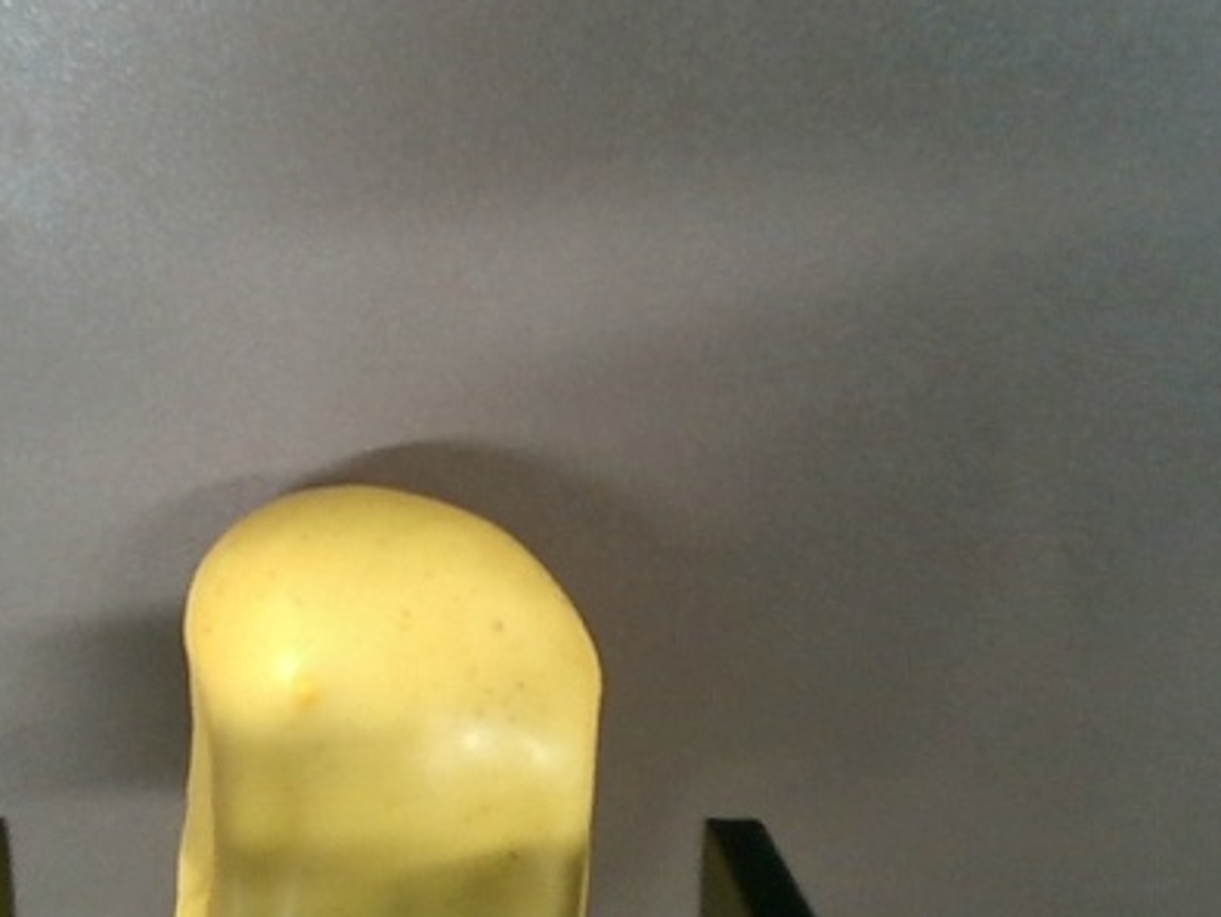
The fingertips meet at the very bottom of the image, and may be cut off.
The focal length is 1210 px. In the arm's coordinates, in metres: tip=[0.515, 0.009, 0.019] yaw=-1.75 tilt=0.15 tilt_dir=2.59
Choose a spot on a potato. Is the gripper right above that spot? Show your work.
Potato: pixel (388, 776)
Going straight down, the gripper lands at: (358, 900)
Offset right in the image ~ 0.006 m
Offset up in the image ~ 0.028 m
Image right, in the arm's axes = (cos(yaw), sin(yaw)) = (cos(-1.75), sin(-1.75)) = (-0.178, -0.984)
Image up, in the arm's axes = (-sin(yaw), cos(yaw)) = (0.984, -0.178)
Move = offset right * image right + offset up * image up = 0.006 * (-0.178, -0.984) + 0.028 * (0.984, -0.178) = (0.026, -0.011) m
Target = tip + move = (0.515, 0.009) + (0.026, -0.011) = (0.541, -0.002) m
Distance to move = sqrt(0.026**2 + (-0.011)**2) = 0.028 m
Lined up (within 0.02 m)? 0.028 >= 0.02, so no
